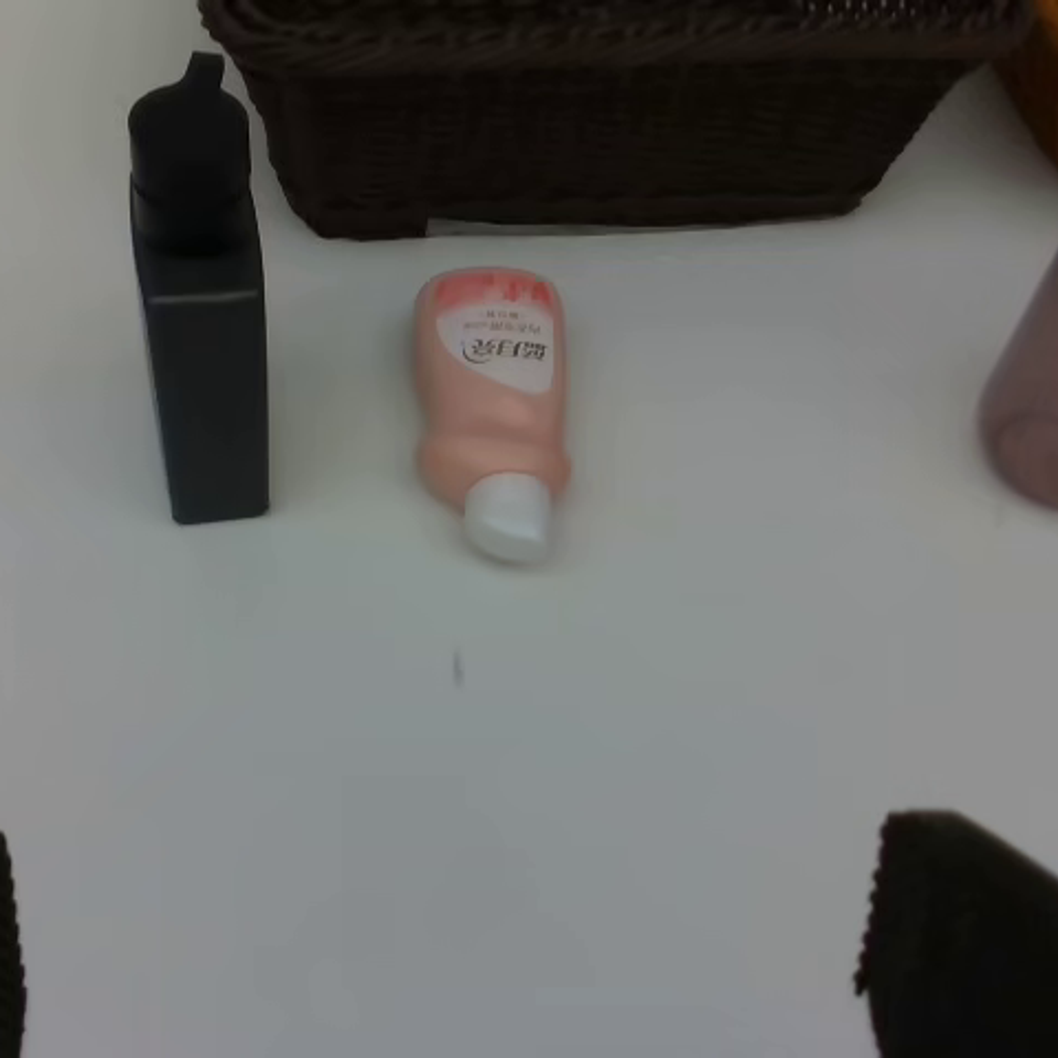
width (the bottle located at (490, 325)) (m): 0.046
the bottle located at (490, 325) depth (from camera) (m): 0.466
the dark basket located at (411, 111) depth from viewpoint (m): 0.471
